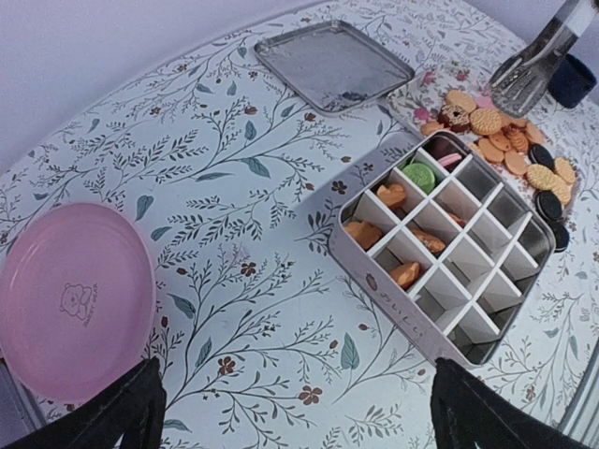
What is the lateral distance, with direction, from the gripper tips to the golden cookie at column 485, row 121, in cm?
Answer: right 25.6 cm
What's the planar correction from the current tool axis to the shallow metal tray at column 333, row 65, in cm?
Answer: right 5.2 cm, up 10.7 cm
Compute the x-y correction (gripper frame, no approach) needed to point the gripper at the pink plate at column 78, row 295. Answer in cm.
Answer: left 21.7 cm, down 9.2 cm
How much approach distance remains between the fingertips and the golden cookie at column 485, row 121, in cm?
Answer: 33.1 cm
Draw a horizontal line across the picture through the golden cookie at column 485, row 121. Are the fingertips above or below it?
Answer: below
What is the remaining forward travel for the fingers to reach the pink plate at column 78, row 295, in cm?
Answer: 13.9 cm
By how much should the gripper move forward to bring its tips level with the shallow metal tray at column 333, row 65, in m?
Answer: 0.418 m
